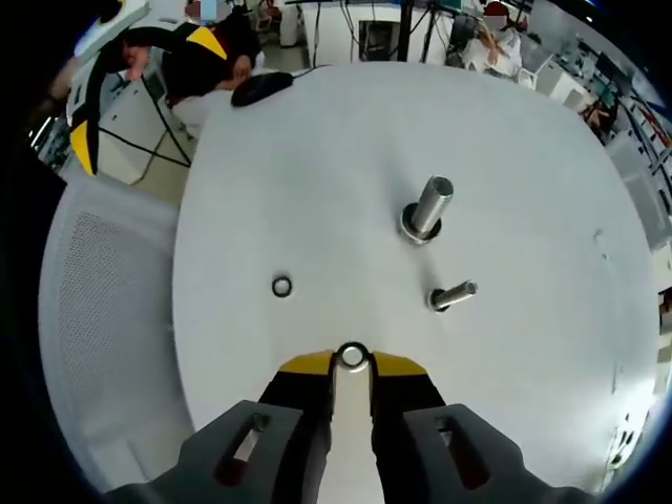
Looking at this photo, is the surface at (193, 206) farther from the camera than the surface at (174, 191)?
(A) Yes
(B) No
B
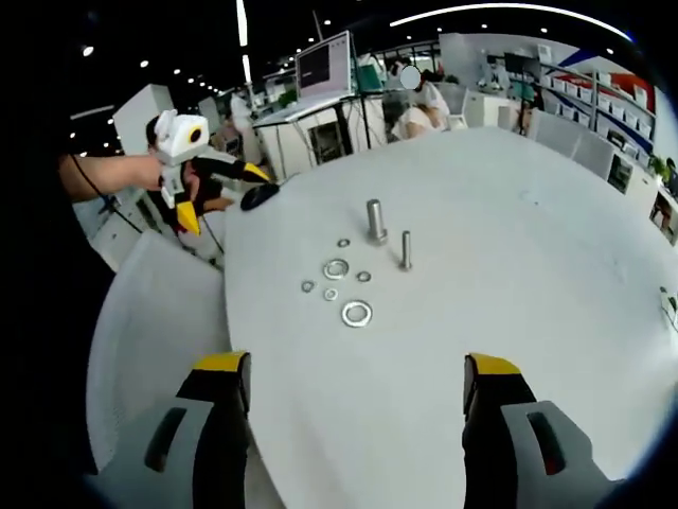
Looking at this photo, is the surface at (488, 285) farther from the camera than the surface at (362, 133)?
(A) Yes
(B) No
B
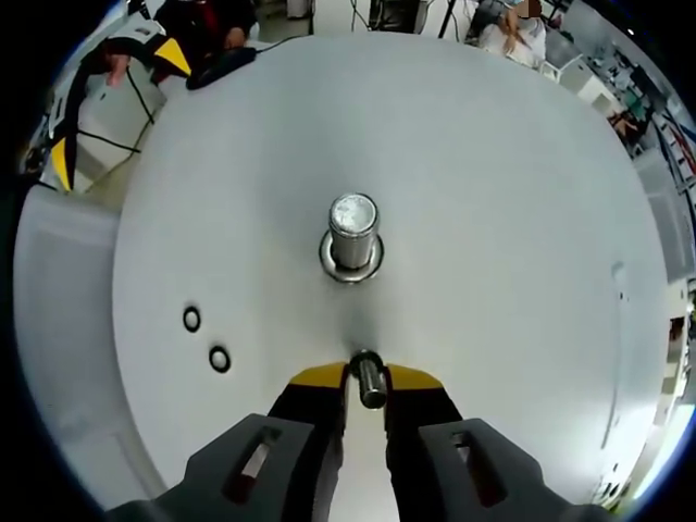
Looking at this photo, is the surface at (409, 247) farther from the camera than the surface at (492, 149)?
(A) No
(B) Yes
A
